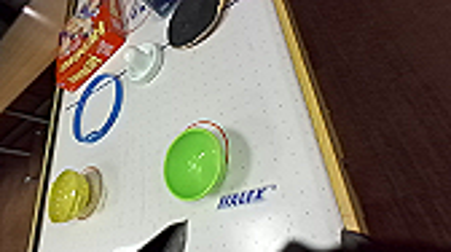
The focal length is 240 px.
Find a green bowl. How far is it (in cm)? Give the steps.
Location: (194, 162)
Edges: (169, 190), (218, 141)
Apparent size = √((218 − 169)² + (190 − 141)²) = 69 px
Physical size ≈ 10.8 cm
Distance = focal length × physical size / apparent size = 240 × 10.8 / 69 = 37.6 cm
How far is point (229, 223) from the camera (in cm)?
35.5
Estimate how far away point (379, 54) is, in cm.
101.9
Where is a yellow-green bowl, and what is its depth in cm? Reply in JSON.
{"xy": [68, 194], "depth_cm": 55.1}
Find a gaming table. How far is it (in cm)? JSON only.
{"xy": [269, 121], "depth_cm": 36.5}
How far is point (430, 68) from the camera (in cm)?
90.5
